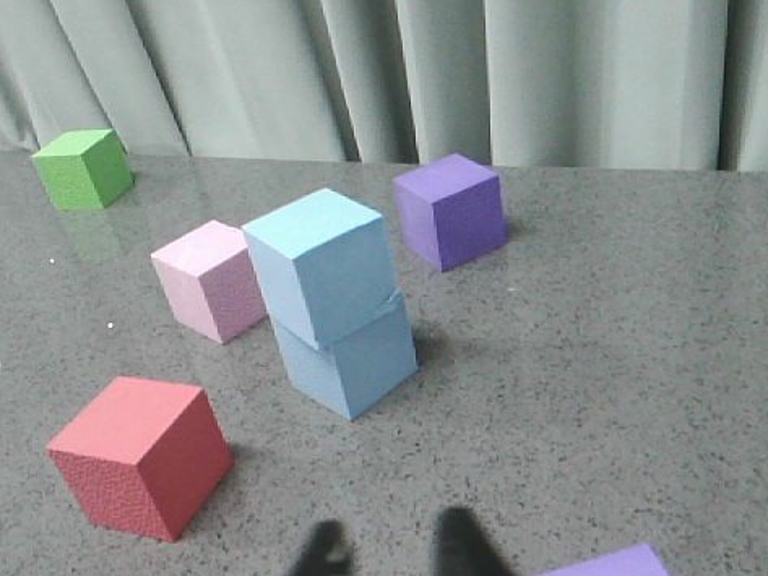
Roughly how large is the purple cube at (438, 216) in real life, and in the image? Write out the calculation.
True size: about 8.3 cm
Edge pixels: (402, 231), (500, 192)
Size in the image = sqrt((500 - 402)^2 + (231 - 192)^2) = 105 px
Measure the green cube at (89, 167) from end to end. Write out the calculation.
True size: about 8.4 cm
Edge pixels: (46, 186), (123, 153)
Size in the image = sqrt((123 - 46)^2 + (186 - 153)^2) = 84 px
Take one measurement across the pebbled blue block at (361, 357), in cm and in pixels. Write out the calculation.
True size: about 8.2 cm
Edge pixels: (288, 373), (413, 347)
Size in the image = sqrt((413 - 288)^2 + (373 - 347)^2) = 128 px
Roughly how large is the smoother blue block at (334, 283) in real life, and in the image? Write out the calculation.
True size: about 8.1 cm
Edge pixels: (297, 202), (355, 329)
Size in the image = sqrt((355 - 297)^2 + (329 - 202)^2) = 140 px
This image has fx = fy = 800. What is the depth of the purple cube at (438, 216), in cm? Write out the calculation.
Depth = focal length * true size / size in the image = 800 * 8.3 / 105 = 63.2 cm
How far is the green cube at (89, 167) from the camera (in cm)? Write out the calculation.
Depth = focal length * true size / size in the image = 800 * 8.4 / 84 = 80.0 cm
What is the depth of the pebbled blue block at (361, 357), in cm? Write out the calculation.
Depth = focal length * true size / size in the image = 800 * 8.2 / 128 = 51.2 cm
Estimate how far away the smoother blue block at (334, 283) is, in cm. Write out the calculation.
Depth = focal length * true size / size in the image = 800 * 8.1 / 140 = 46.3 cm
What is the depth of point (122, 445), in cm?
41.4
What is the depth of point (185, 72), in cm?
85.1
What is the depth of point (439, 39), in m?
0.72
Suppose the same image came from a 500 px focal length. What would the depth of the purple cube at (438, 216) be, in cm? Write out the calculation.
Depth = focal length * true size / size in the image = 500 * 8.3 / 105 = 39.5 cm
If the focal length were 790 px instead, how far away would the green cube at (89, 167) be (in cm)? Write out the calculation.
Depth = focal length * true size / size in the image = 790 * 8.4 / 84 = 79.0 cm
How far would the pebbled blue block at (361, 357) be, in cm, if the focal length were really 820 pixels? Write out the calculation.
Depth = focal length * true size / size in the image = 820 * 8.2 / 128 = 52.5 cm
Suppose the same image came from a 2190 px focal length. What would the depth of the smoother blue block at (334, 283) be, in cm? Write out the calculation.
Depth = focal length * true size / size in the image = 2190 * 8.1 / 140 = 126.7 cm
